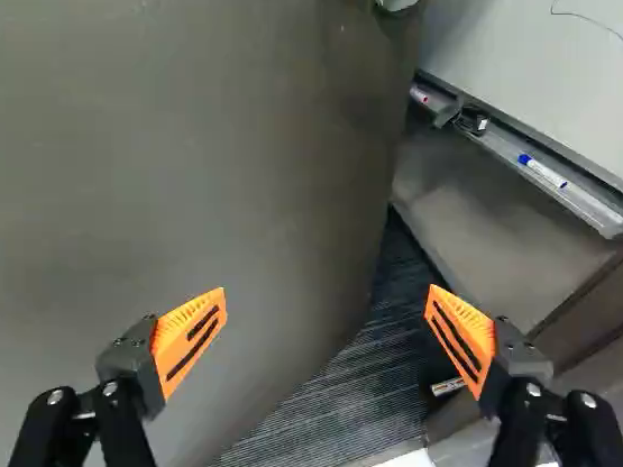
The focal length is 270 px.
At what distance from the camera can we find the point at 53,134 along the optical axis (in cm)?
20.5

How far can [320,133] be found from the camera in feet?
1.181

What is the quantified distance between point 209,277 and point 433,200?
1.104 m

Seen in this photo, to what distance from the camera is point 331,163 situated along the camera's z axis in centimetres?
40.6

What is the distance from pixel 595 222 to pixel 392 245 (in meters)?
0.865

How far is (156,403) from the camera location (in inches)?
4.71

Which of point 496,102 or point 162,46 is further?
point 496,102

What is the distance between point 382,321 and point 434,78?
0.888 m

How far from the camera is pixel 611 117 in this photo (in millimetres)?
452

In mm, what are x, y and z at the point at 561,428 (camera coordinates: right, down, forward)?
(98, 76, 99)

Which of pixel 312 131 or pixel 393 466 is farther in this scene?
pixel 393 466

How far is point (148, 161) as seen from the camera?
25.5 cm

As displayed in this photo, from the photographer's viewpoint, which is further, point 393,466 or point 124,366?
point 393,466

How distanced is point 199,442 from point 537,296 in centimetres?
101.3

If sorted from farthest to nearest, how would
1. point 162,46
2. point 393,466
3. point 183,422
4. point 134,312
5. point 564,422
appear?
point 393,466 → point 183,422 → point 134,312 → point 162,46 → point 564,422

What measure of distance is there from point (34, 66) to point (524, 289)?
110.9 centimetres

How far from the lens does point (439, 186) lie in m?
1.156

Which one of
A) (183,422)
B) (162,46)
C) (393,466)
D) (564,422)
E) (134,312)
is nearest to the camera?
(564,422)

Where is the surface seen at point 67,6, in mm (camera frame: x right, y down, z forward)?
(-159, -149, 172)

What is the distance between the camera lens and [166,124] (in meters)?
0.247

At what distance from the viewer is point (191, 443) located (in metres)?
0.634

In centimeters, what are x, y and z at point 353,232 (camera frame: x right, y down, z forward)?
(8.7, -0.2, 56.0)

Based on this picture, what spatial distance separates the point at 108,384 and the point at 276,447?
2.990ft
